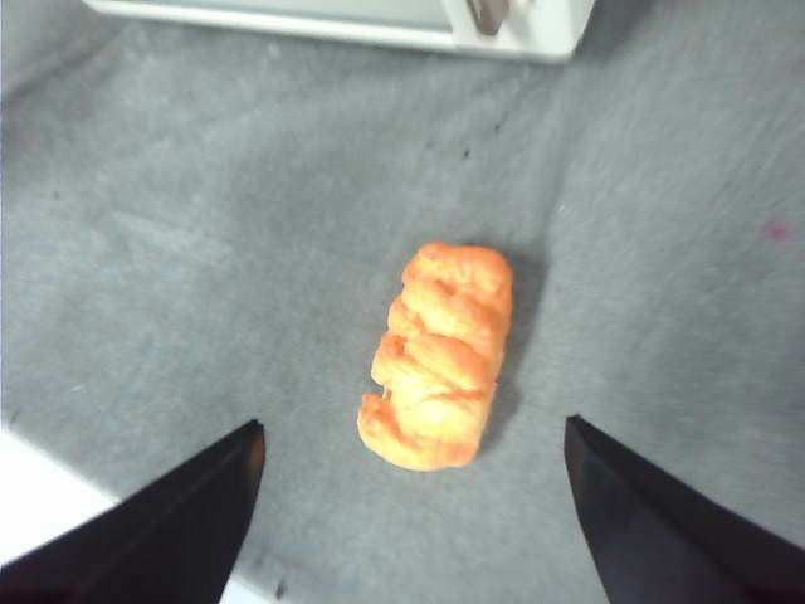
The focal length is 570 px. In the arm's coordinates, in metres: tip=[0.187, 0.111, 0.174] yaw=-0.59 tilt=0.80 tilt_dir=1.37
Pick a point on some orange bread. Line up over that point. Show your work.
Orange bread: pixel (437, 364)
Where the gripper would land: (538, 478)
Error right in the image ≈ -0.034 m
Error up in the image ≈ 0.046 m
Image right, in the arm's axes = (cos(yaw), sin(yaw)) = (cos(-0.59), sin(-0.59)) = (0.831, -0.556)
Image up, in the arm's axes = (-sin(yaw), cos(yaw)) = (0.556, 0.831)
Move = error right · image right + error up · image up = -0.034 · (0.831, -0.556) + 0.046 · (0.556, 0.831) = (-0.003, 0.057) m
Target = tip + move = (0.187, 0.111) + (-0.003, 0.057) = (0.184, 0.168) m
Length of the move = √((-0.003)² + 0.057²) = 0.057 m
Lined up already (within 0.02 m)? 0.057 ≥ 0.02, so no
